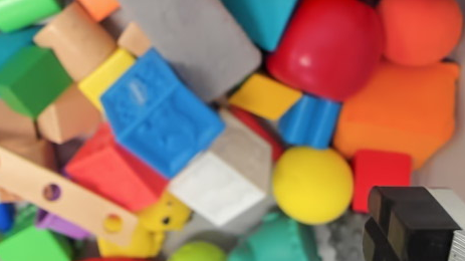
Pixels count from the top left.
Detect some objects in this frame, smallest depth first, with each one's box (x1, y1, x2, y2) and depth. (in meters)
- blue square block: [101, 49, 225, 179]; 0.309 m
- yellow ball: [273, 147, 354, 225]; 0.382 m
- purple cube block: [35, 210, 91, 240]; 0.382 m
- blue square block: [278, 95, 341, 150]; 0.390 m

